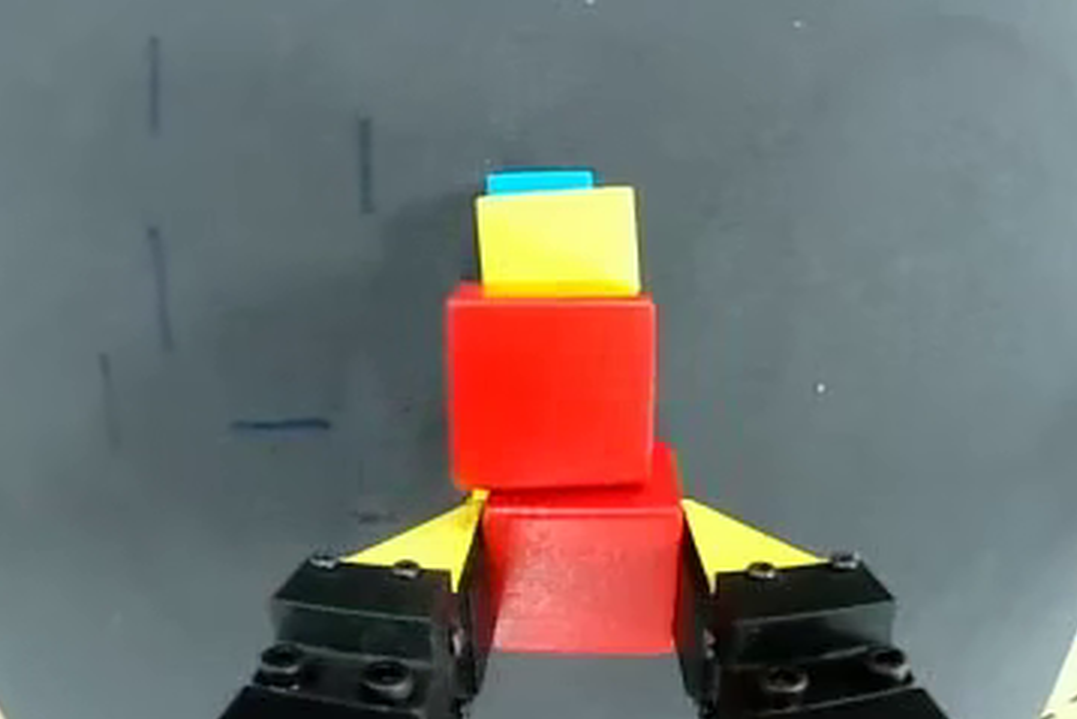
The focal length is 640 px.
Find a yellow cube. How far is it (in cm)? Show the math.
Location: (546, 242)
Endpoints: (480, 243), (636, 240)
Size in pixels = √((636 − 480)² + (243 − 240)²) = 156 px
Physical size ≈ 3.0 cm
Depth = focal length × physical size ÷ size in pixels = 640 × 3.0 ÷ 156 = 12.3 cm
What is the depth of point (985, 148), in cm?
22.8
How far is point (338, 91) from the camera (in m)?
0.198
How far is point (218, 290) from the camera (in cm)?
19.7
